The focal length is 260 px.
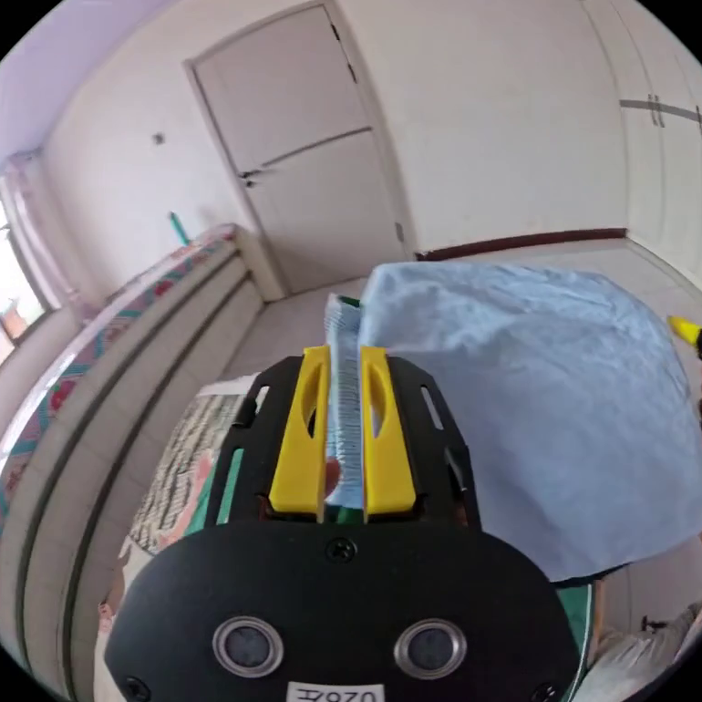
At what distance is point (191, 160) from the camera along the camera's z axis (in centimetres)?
203.9

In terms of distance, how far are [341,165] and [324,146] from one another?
0.258m

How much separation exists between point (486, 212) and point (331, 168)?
1.630 metres

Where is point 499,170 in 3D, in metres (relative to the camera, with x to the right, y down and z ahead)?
(1.469, -1.787, 1.937)

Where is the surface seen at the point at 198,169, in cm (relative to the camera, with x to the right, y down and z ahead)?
(-166.6, -199.9, 211.0)

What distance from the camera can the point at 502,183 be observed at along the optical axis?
2013mm

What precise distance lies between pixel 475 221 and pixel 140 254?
429.8 centimetres

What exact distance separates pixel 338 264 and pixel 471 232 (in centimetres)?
150.5

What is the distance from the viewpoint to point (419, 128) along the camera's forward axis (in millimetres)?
1829

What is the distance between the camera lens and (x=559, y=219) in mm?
2060

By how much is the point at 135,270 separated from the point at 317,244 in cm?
286.1

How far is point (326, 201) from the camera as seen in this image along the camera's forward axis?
2.373 meters

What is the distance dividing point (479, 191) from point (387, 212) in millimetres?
971

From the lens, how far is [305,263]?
2836 mm

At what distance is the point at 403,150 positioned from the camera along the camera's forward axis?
1.995 m

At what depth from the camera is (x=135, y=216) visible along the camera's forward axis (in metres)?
2.420

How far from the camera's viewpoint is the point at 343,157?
2074 millimetres

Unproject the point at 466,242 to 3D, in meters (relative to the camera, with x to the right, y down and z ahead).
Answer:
(1.242, -1.175, 2.480)
